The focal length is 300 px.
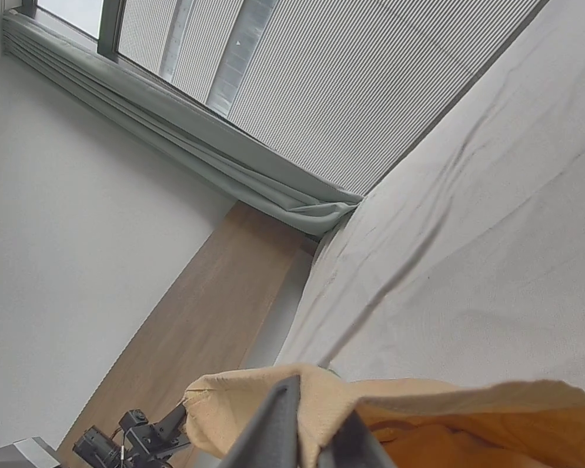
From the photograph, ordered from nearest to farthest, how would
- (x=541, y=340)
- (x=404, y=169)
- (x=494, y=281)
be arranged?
(x=541, y=340), (x=494, y=281), (x=404, y=169)

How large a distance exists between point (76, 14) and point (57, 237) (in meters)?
1.432

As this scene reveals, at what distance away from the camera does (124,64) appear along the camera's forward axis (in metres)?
1.428

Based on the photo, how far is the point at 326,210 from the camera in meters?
1.372

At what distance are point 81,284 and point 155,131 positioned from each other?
806 millimetres

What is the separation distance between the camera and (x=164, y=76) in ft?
4.617

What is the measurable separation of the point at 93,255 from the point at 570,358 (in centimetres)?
143.0

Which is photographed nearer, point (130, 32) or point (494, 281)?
point (494, 281)

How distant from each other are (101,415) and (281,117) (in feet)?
4.449

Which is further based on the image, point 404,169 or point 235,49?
point 235,49

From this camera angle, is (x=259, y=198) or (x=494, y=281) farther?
(x=259, y=198)

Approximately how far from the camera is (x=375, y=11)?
929 mm

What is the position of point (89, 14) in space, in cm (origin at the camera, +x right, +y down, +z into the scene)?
(-122.8, -128.3, 135.1)

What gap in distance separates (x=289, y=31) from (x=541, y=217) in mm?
1137

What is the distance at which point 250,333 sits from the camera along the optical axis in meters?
1.180

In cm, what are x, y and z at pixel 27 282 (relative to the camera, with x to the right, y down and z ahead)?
(-103.1, 19.9, 95.9)

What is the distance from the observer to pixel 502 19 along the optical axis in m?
0.774

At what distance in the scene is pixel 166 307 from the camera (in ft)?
3.629

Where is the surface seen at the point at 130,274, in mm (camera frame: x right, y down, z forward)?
(-662, 171, 1163)

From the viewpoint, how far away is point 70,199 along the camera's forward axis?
3.990ft

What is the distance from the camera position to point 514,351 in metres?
0.292

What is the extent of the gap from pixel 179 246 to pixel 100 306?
0.427 meters

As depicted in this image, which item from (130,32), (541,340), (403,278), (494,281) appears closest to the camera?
(541,340)
